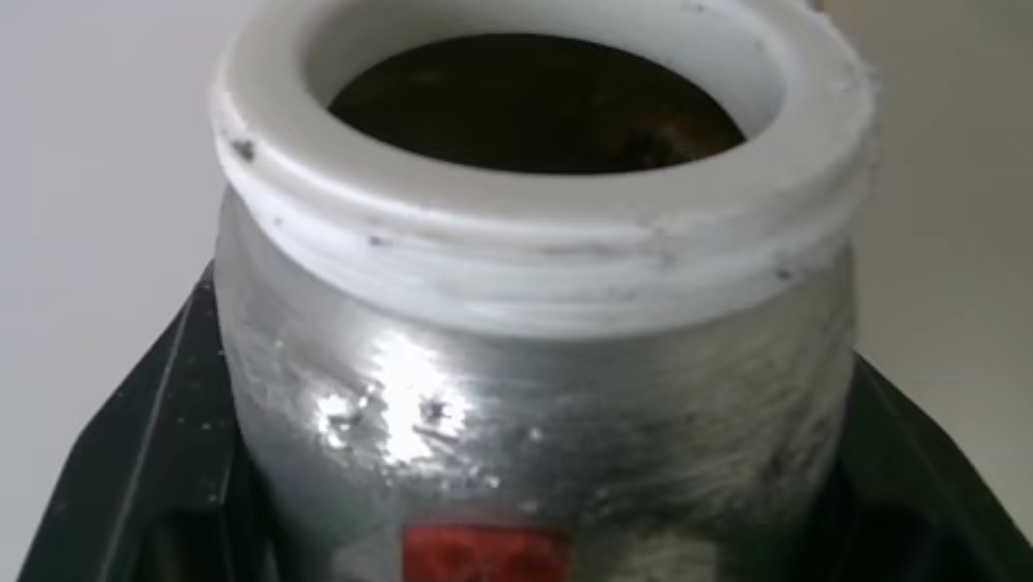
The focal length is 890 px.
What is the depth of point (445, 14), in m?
0.066
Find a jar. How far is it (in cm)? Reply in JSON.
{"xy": [584, 369], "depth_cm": 5.2}
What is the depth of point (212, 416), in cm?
6.4
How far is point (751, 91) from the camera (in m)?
0.061
